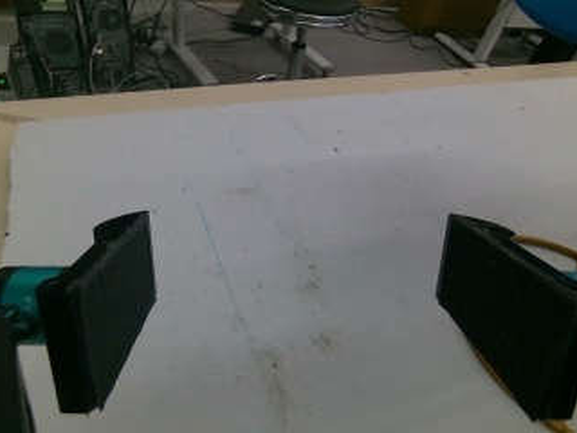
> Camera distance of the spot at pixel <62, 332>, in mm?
61 mm
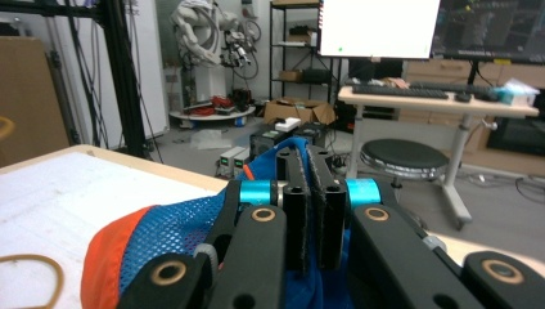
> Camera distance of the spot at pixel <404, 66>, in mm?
2393 mm
